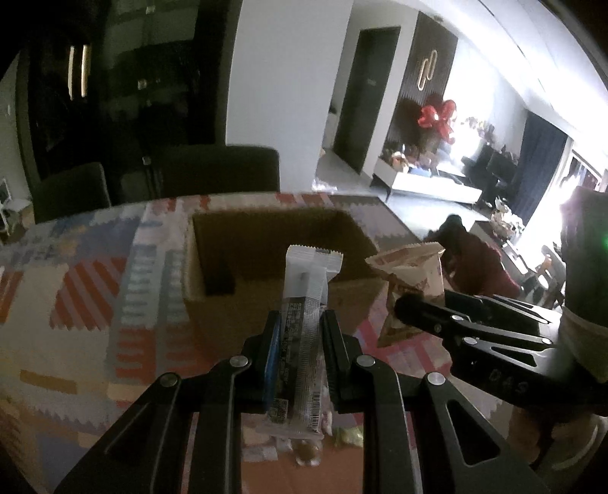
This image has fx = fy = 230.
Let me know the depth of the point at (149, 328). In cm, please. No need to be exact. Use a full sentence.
From the viewpoint of this photo, the point at (149, 328) is 31 centimeters away.

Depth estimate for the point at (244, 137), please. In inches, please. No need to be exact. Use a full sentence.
Seen from the camera, the point at (244, 137) lies at a depth of 47 inches.

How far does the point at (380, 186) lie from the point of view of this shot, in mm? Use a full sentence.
Looking through the camera, the point at (380, 186) is about 2555 millimeters away.

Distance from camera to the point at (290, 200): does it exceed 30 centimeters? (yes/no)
Yes.

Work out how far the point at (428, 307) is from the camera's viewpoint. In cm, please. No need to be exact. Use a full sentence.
The z-distance from the camera to the point at (428, 307) is 13 centimeters.

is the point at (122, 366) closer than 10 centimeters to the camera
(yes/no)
No.

